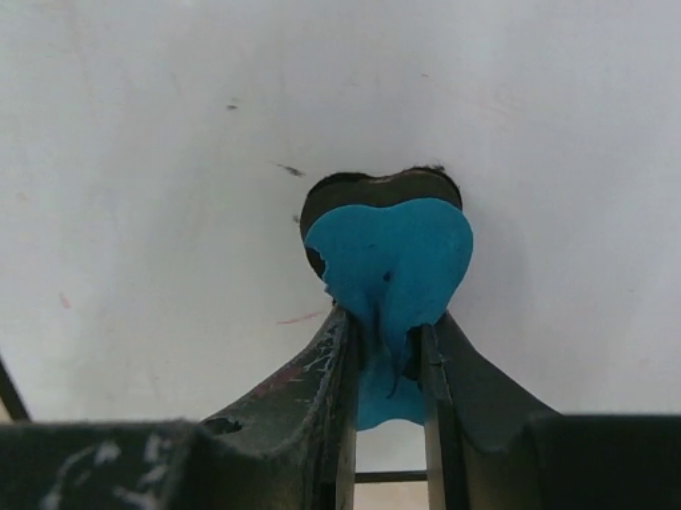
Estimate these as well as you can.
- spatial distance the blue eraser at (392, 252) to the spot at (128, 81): 0.064 meters
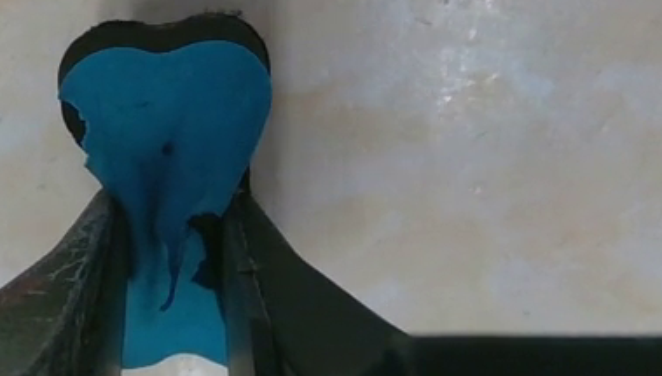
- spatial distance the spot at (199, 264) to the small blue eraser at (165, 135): 0.027 meters
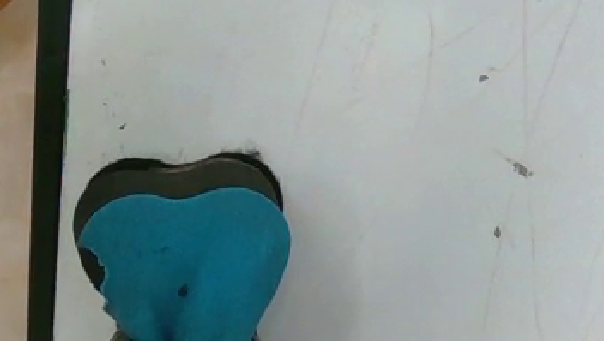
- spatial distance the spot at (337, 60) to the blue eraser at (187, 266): 0.045 meters
